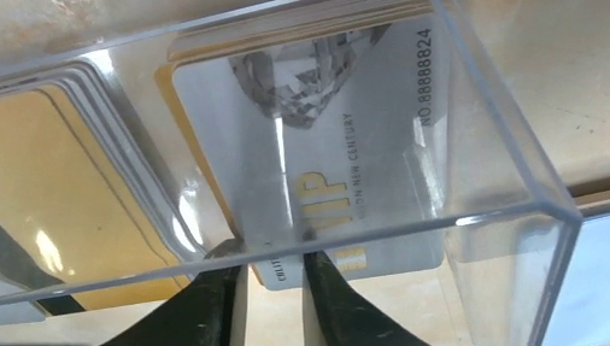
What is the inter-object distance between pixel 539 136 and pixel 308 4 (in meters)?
0.074

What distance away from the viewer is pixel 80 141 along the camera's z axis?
0.121m

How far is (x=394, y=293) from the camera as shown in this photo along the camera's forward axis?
19.5 cm

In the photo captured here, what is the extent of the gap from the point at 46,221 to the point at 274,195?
0.064 metres

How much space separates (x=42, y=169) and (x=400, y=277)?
12.2 centimetres

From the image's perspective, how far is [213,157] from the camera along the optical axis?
12.1 cm

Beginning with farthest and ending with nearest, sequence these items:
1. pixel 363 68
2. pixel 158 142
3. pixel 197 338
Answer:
pixel 158 142, pixel 363 68, pixel 197 338

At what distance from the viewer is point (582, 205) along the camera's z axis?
6.13 inches

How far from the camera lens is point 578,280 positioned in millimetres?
178

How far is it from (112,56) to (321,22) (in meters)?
0.047

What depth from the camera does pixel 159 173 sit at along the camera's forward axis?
5.37 inches

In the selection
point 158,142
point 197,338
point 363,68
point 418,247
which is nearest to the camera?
point 197,338

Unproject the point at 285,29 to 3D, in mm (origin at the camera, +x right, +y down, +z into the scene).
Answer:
(-4, -28, 103)

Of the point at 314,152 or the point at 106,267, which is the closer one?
the point at 314,152

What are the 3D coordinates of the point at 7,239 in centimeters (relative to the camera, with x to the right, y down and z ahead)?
(-8.4, 1.9, 14.1)

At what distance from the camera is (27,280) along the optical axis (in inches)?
6.11

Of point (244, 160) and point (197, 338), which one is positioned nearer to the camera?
point (197, 338)

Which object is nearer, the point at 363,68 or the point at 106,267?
the point at 363,68

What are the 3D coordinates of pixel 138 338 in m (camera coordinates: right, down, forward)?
(-0.025, 0.025, 0.076)

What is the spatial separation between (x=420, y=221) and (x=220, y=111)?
60mm

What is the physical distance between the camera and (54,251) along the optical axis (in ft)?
0.481

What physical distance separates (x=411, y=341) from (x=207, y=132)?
0.063m

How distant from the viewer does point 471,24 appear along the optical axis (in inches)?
4.40
